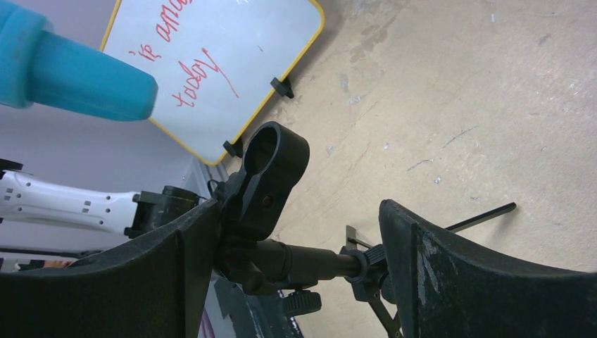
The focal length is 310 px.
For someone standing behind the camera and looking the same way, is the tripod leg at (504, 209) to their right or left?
Right
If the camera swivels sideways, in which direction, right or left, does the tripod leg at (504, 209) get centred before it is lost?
Right
